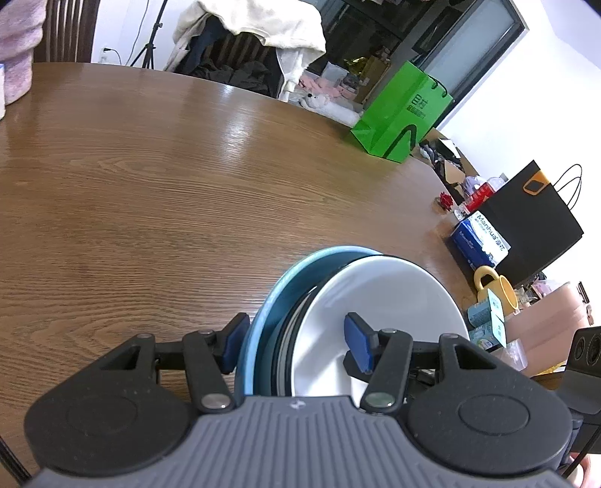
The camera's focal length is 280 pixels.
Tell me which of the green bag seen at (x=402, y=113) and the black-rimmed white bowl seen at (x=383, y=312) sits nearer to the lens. The black-rimmed white bowl.
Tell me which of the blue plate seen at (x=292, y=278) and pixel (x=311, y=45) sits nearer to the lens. The blue plate seen at (x=292, y=278).
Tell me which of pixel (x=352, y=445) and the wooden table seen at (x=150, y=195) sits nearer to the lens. Pixel (x=352, y=445).
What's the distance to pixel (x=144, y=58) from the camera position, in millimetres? Approximately 1155 millimetres.
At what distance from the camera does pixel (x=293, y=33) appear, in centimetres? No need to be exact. Approximately 102 centimetres.
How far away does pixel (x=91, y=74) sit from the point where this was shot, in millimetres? Approximately 369 millimetres.
